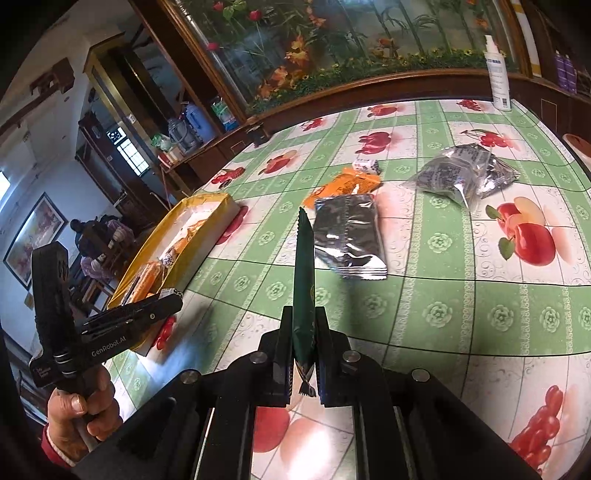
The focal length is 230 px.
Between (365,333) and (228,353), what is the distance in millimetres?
128

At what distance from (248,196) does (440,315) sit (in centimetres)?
36.0

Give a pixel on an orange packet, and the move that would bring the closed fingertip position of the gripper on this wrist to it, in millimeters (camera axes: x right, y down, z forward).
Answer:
(343, 185), offset (47, -115, 120)

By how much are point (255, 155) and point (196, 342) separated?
0.496 meters

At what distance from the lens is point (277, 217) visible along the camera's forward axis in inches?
12.08

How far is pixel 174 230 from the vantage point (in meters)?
0.438

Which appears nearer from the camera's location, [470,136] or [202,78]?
[470,136]

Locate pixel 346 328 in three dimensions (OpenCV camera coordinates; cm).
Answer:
(3.4, 5.7, 16.5)

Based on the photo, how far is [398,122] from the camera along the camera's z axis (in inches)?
14.24

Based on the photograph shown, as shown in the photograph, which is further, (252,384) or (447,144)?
(447,144)

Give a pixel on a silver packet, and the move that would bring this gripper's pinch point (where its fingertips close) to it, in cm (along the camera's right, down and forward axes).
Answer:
[348,235], offset (4.0, -5.3, 6.5)

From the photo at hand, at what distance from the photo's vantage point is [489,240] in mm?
148

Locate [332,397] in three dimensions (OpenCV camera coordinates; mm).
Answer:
(10, 47, 63)

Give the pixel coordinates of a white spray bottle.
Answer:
(498, 73)

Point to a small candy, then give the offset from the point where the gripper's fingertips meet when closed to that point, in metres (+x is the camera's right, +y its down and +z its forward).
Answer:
[365, 165], offset (0.080, -0.149, 0.136)

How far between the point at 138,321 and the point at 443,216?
0.955 feet

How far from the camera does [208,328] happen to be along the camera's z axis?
0.749 ft

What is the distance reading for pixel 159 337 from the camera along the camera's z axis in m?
0.255

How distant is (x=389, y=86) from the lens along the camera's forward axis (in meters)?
0.841

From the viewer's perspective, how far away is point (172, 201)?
230.4cm

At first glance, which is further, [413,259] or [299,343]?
[413,259]

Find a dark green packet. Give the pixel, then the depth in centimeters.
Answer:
(303, 265), 11.8 centimeters
